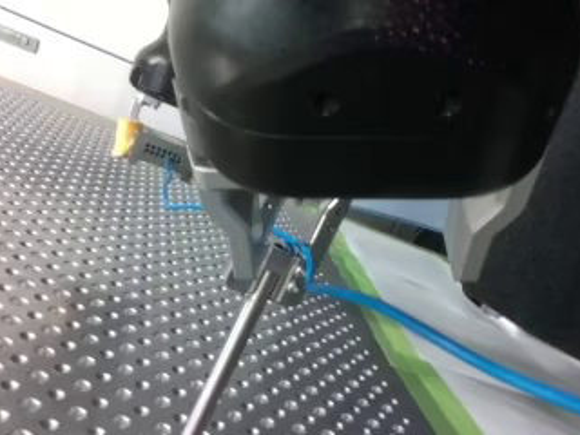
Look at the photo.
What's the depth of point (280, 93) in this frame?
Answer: 8.6 cm.
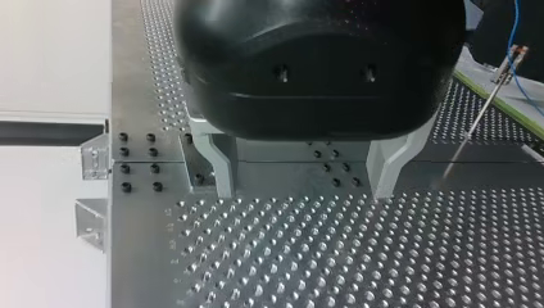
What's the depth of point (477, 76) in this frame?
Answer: 107.3 cm.
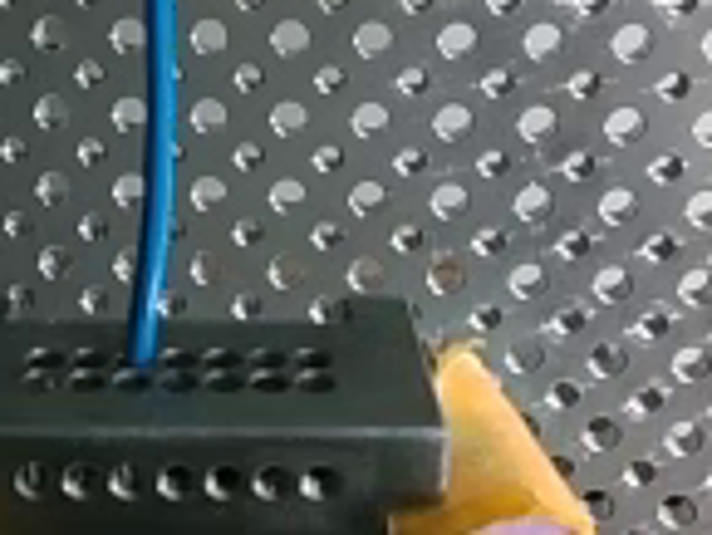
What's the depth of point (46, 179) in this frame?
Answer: 37.4 cm.
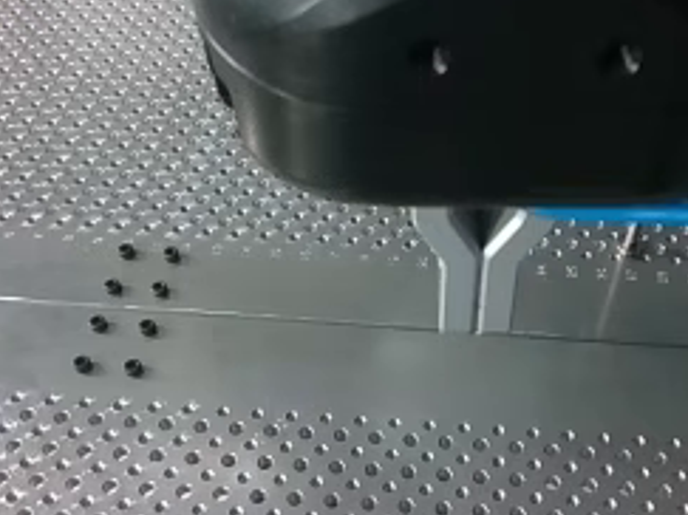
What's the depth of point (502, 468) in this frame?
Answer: 47.3 cm.
